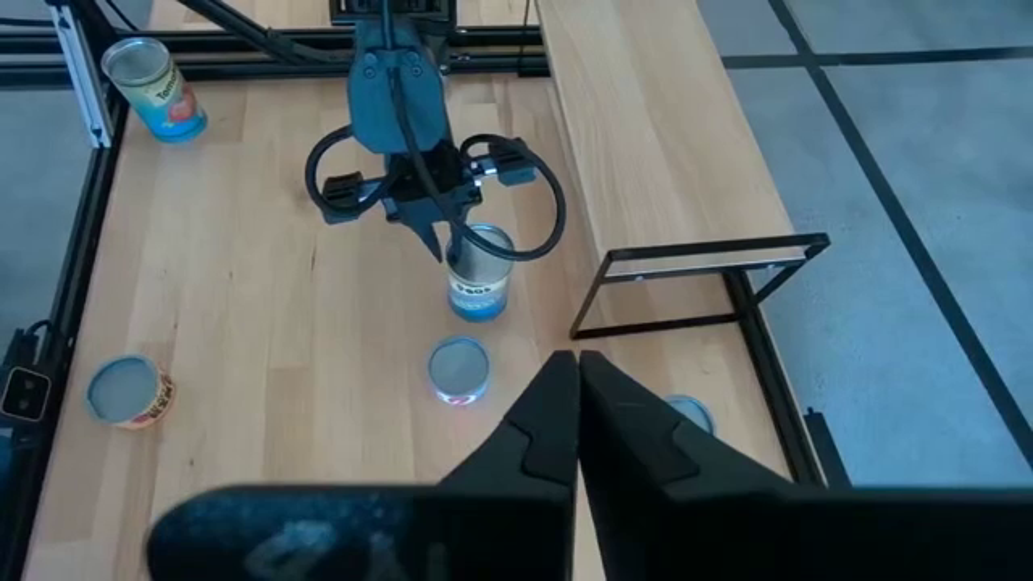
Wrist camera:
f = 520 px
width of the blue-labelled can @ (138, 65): 6.7 centimeters
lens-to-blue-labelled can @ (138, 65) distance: 57.5 centimeters
